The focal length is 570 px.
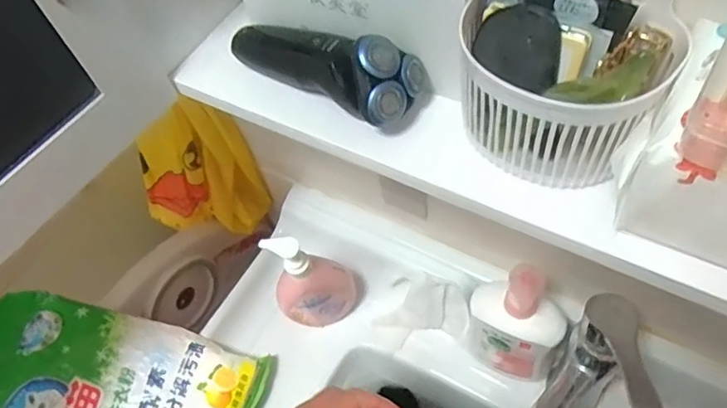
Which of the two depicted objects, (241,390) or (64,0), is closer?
(64,0)

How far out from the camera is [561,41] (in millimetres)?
309

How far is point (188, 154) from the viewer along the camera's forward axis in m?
0.715

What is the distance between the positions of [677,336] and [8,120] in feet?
2.120

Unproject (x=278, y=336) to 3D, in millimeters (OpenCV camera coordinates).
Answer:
(-108, 167, 717)

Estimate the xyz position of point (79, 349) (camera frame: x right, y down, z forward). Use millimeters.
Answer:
(-318, 163, 635)

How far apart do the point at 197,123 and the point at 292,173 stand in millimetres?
196

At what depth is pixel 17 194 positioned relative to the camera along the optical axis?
1.257ft

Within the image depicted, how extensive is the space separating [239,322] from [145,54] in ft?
1.246

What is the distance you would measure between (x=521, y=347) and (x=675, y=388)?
186 mm

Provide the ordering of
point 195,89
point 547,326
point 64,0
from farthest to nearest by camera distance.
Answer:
point 547,326, point 195,89, point 64,0

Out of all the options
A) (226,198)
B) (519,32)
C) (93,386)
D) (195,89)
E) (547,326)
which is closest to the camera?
(519,32)

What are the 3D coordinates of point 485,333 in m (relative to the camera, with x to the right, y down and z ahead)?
(0.126, 0.135, 0.589)

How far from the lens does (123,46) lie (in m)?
0.403

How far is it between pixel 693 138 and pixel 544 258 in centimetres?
35.4

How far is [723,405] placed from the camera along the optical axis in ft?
1.886

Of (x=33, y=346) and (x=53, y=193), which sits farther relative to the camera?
(x=33, y=346)

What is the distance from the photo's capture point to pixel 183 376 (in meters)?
0.627

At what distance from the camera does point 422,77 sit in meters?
0.384

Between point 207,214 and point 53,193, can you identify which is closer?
point 53,193

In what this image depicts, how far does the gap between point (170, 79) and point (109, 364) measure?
0.348 meters

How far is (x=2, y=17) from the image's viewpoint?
320 millimetres

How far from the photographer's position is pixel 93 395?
60.7cm
